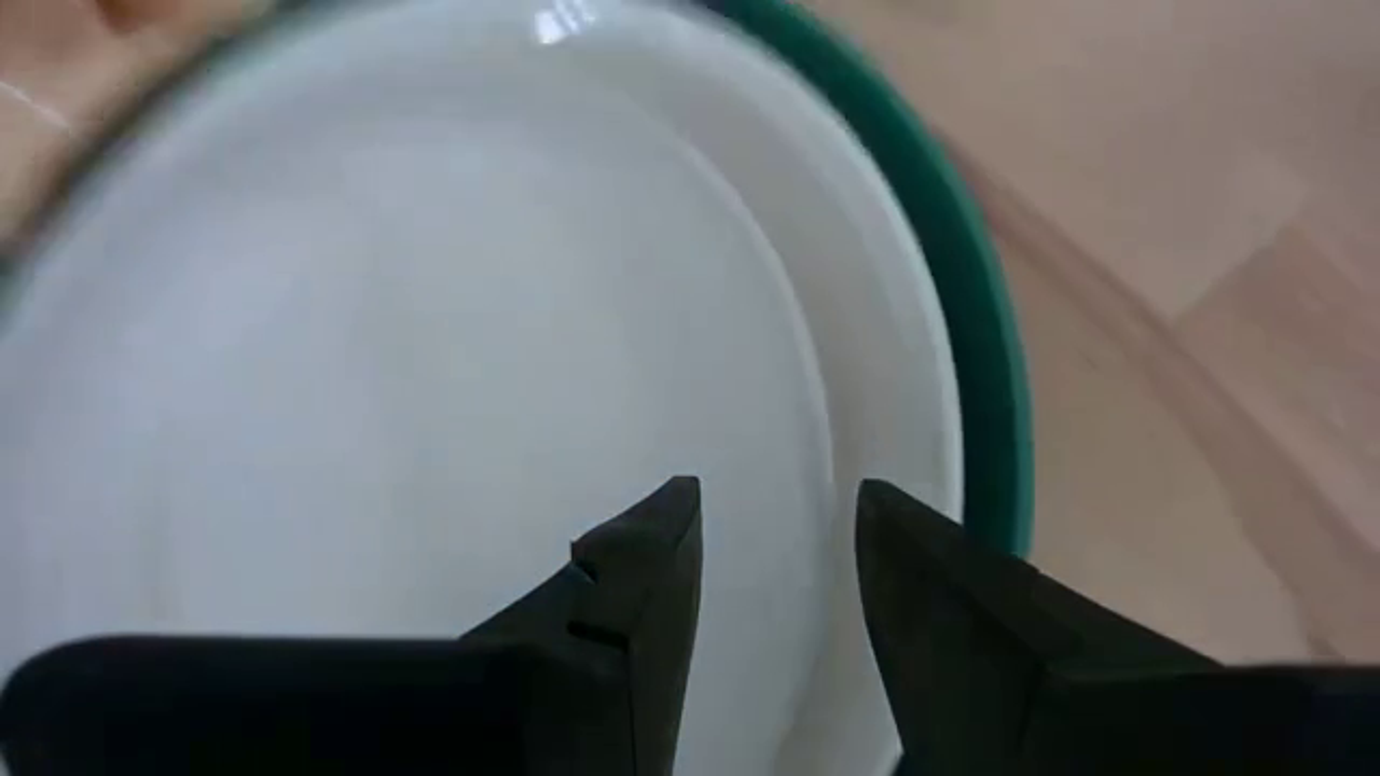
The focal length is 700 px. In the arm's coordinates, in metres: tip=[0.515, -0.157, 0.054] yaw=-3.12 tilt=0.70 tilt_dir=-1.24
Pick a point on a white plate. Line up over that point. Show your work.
White plate: at (481, 270)
Spot straight below the gripper: (792, 544)
Offset right in the picture ≈ -0.070 m
Offset up in the picture ≈ 0.065 m
Picture right, in the arm's axes = (cos(yaw), sin(yaw)) = (cos(-3.12), sin(-3.12)) = (-1.000, -0.022)
Picture up, in the arm's axes = (-sin(yaw), cos(yaw)) = (0.022, -1.000)
Move = offset right * picture right + offset up * picture up = -0.070 * (-1.000, -0.022) + 0.065 * (0.022, -1.000) = (0.071, -0.063) m
New position = tip + move = (0.515, -0.157) + (0.071, -0.063) = (0.586, -0.220) m
Distance to move = sqrt(0.071^2 + (-0.063)^2) = 0.095 m
Already lined up (within 0.02 m)? 0.095 >= 0.02, so no
